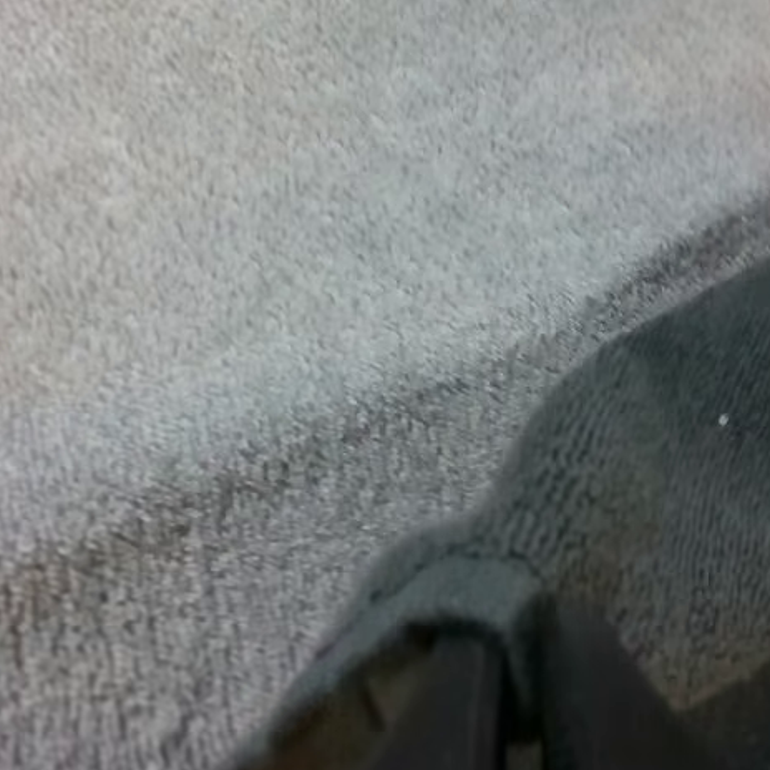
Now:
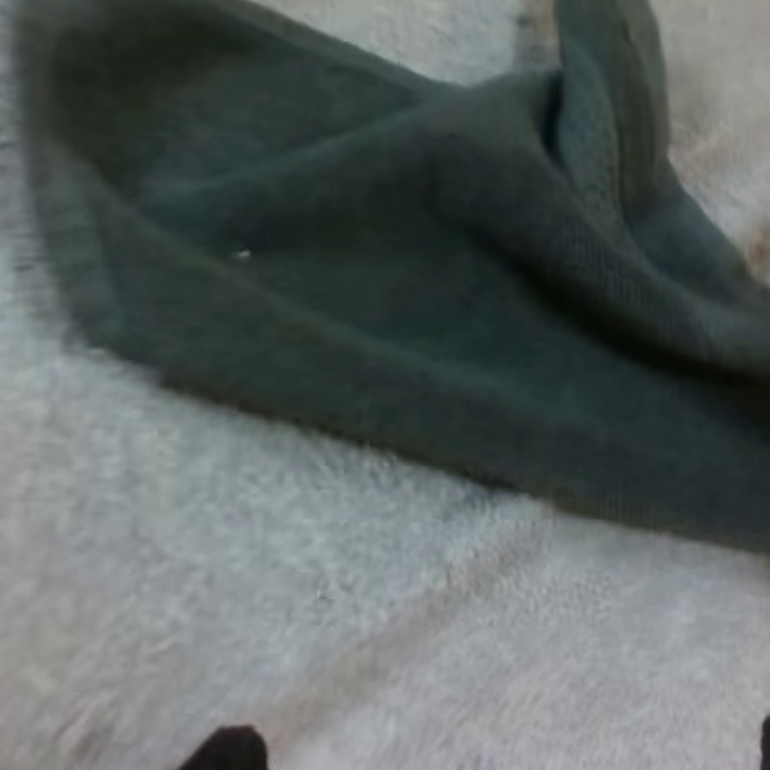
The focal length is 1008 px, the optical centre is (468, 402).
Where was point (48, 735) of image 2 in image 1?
out of view
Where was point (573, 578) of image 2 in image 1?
out of view
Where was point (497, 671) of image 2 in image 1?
out of view
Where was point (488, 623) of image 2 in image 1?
out of view
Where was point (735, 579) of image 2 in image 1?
out of view
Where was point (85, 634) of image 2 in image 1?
out of view
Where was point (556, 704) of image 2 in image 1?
out of view
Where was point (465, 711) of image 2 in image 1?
out of view
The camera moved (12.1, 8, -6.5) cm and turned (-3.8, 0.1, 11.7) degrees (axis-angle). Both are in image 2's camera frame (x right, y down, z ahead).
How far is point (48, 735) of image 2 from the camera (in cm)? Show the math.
Match in image 1: out of view, so can't triangulate
Depth by eye ≈ 26.3 cm
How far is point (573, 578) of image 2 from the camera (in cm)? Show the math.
Match in image 1: out of view, so can't triangulate
Depth by eye ≈ 33.7 cm
